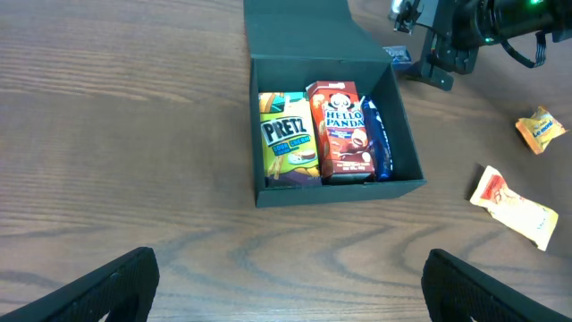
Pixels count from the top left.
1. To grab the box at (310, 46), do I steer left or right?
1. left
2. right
2
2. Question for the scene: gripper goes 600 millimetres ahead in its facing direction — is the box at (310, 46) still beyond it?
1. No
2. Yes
1
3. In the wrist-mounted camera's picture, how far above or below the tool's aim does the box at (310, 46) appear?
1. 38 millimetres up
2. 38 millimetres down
1
